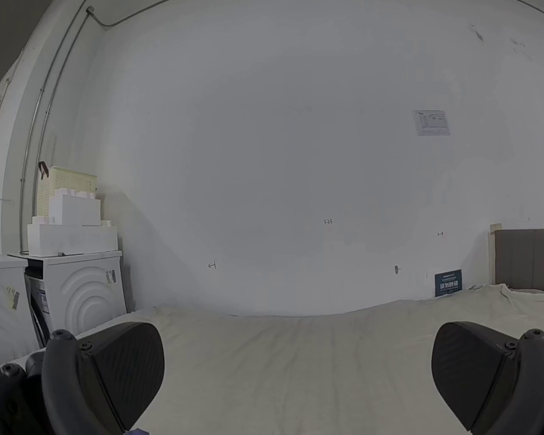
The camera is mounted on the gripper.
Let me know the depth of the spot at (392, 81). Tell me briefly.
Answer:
4 feet, roughly.
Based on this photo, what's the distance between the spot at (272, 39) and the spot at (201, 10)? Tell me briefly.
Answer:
Roughly 3 feet in a straight line.
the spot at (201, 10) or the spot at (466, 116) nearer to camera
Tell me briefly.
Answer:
Pretty sure it's the spot at (466, 116).
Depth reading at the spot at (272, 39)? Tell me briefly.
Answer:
Somewhere near 4 feet.
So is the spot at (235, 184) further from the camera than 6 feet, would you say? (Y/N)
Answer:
N
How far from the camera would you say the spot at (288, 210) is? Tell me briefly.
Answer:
That's 4 feet.
